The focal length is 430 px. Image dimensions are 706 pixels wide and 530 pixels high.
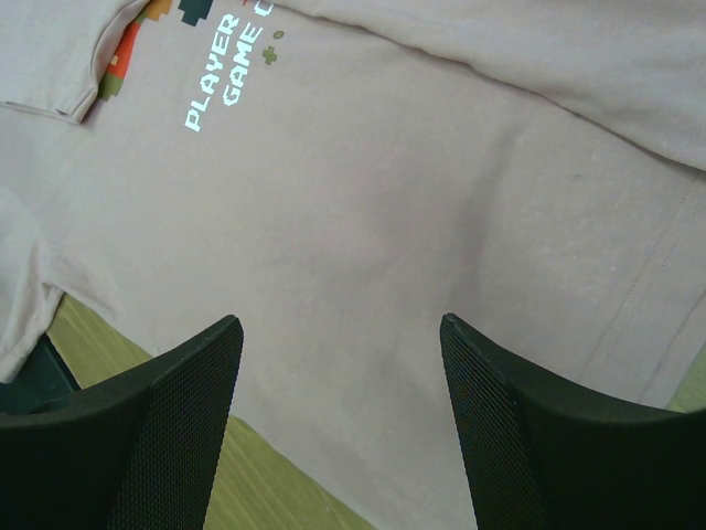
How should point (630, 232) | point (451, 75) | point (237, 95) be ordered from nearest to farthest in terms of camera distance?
point (630, 232), point (451, 75), point (237, 95)

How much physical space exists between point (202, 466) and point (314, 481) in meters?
0.184

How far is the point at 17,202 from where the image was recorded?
1.191ft

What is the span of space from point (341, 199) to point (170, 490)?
191mm

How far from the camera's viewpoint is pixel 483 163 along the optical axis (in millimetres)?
230

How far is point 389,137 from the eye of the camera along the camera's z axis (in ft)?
0.811

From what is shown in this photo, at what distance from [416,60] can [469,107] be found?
0.135ft

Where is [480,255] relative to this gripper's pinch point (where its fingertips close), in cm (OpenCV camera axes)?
(7.3, -2.6, 8.4)

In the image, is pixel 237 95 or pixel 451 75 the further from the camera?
pixel 237 95

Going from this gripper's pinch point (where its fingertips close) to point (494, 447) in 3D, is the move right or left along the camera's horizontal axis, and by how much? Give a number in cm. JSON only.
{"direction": "right", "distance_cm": 3.7}

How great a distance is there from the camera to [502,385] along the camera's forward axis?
0.088 m

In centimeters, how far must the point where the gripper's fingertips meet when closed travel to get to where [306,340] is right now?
12.8

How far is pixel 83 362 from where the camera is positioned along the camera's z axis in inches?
13.67

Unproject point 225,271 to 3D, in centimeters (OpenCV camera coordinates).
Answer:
(-8.8, 0.3, 29.1)

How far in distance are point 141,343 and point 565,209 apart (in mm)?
298

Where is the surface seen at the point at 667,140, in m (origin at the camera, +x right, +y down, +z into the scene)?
(0.145, -0.059, 0.199)

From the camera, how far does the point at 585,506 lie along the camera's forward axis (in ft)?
0.200

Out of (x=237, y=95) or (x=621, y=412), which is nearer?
(x=621, y=412)

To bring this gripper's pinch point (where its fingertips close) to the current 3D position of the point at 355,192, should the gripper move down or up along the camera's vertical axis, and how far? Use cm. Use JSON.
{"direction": "up", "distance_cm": 6.4}

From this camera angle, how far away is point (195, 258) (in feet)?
0.982

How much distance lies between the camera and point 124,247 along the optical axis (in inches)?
12.68

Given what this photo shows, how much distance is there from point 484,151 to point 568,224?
0.057 metres

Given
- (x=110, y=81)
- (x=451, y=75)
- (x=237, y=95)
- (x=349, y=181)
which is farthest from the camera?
(x=110, y=81)

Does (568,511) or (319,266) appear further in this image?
(319,266)

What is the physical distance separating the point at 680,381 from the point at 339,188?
0.659ft

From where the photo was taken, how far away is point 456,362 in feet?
0.431

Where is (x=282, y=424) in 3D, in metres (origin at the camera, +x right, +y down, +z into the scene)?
(-0.047, 0.102, 0.279)
